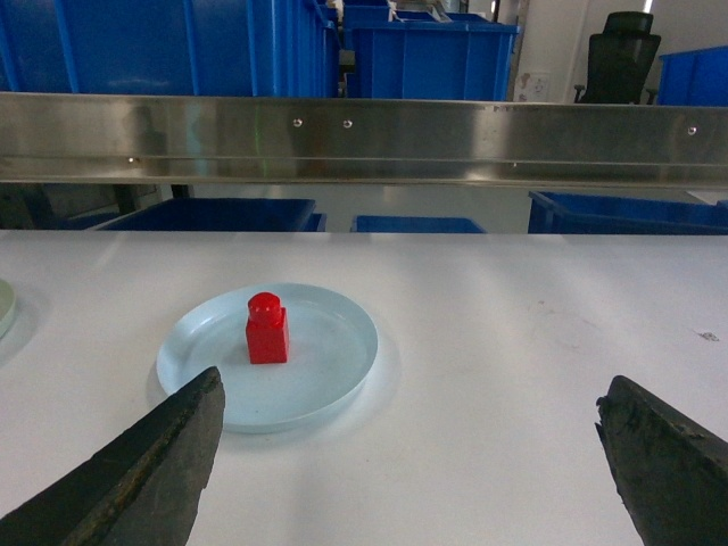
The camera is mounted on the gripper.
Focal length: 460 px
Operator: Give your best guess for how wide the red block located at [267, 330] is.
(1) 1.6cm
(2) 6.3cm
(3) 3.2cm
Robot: 3
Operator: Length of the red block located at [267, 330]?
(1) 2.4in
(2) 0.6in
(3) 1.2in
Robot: 1
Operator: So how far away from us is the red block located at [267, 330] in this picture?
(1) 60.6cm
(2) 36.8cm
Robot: 2
